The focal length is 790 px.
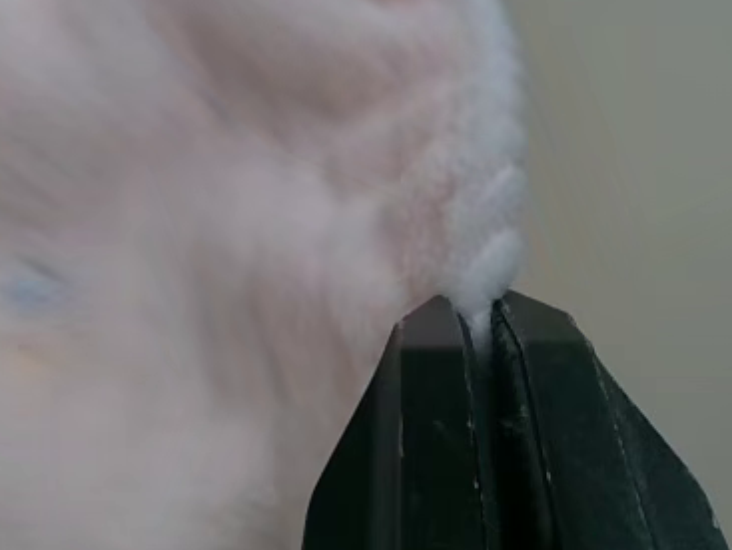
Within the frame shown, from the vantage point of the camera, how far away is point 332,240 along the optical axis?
0.113 m

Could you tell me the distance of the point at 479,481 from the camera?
0.064 meters

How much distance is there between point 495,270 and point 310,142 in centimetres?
4.3

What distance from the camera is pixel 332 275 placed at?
0.110 meters

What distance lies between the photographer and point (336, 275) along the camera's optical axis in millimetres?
110

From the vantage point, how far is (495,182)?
104 millimetres

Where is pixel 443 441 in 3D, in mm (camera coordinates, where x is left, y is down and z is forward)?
(-7, 14, 67)

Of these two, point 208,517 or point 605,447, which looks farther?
point 208,517

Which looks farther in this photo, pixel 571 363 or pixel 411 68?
pixel 411 68

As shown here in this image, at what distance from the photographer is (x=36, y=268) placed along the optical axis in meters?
0.130

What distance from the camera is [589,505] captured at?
0.062 m

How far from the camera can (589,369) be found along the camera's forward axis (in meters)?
0.073

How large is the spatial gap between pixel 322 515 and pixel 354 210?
2.25 inches

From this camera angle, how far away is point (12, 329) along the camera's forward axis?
126 mm

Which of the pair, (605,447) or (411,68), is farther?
(411,68)

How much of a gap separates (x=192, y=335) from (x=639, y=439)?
7.0cm

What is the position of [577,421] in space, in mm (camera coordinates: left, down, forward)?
(-18, 13, 68)

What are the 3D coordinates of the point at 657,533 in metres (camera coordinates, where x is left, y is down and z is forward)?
(-0.023, 0.020, 0.061)

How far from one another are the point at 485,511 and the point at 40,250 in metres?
0.095
